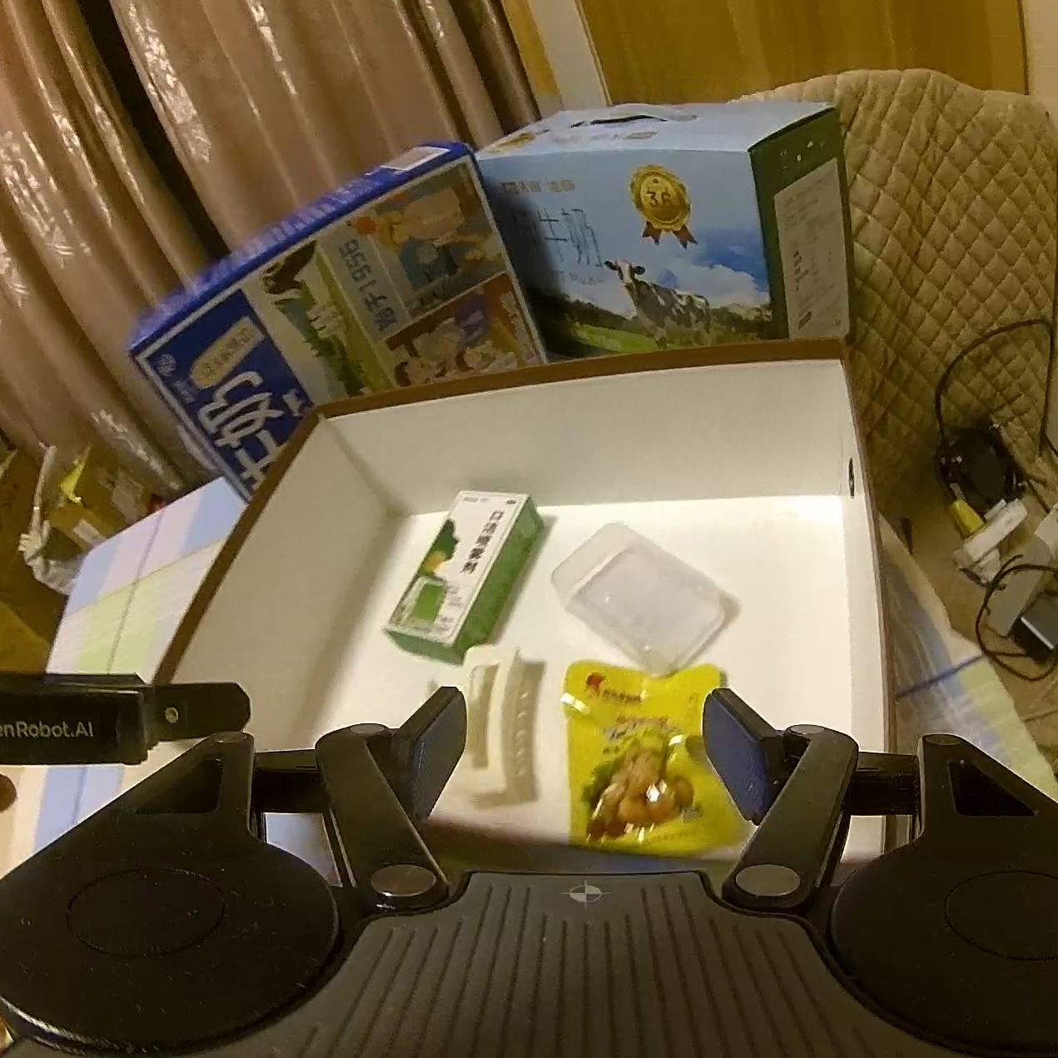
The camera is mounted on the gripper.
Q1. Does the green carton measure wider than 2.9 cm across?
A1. Yes

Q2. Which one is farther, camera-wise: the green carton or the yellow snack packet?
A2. green carton

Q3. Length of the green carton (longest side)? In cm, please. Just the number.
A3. 11.9

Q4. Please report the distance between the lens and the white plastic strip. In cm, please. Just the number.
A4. 32.0

